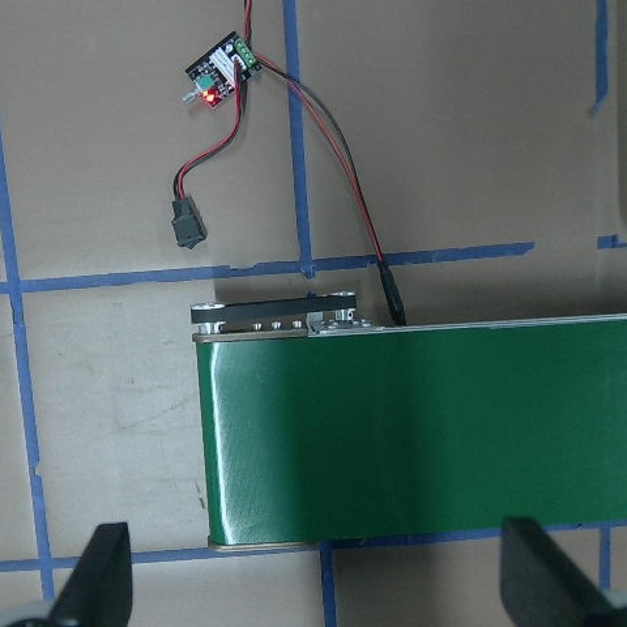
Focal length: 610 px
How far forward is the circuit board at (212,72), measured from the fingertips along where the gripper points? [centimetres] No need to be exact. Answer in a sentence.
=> The forward offset of the circuit board at (212,72) from the gripper's fingertips along the gripper's pointing direction is 34 cm.
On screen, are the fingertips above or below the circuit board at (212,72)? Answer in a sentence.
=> In the photo, the fingertips are below the circuit board at (212,72).
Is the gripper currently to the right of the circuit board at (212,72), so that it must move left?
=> yes
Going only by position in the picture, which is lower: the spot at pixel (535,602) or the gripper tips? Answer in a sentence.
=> The spot at pixel (535,602) is lower in the picture.
